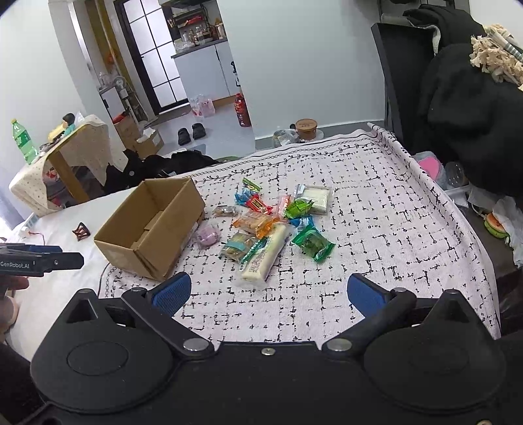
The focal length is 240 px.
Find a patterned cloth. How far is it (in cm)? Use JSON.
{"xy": [395, 229], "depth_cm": 37.8}
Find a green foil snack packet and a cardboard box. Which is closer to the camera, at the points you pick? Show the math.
Green foil snack packet: at (309, 239), depth ≈ 37.9 cm
Cardboard box: at (173, 202), depth ≈ 43.5 cm
Compare the depths: 37.9 < 43.5
Closer to the camera: green foil snack packet
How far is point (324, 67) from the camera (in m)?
1.268
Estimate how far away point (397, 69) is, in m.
0.409
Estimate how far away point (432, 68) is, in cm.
36.2
